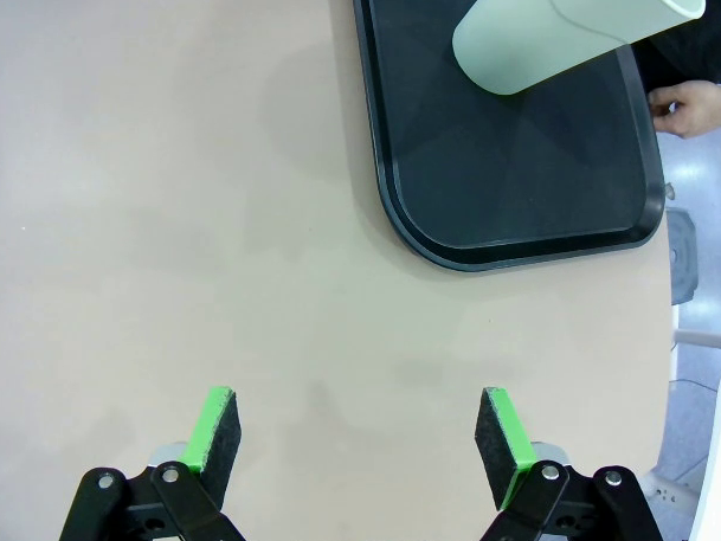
| distance from the tumbler located at (567, 30) to point (581, 405) | 10.8 in |
| the tumbler located at (567, 30) z-depth | 6.9 in |
| depth to point (313, 483) | 10.1 in |
| estimated 3D distance, point (322, 489) to point (355, 367) | 3.5 in |
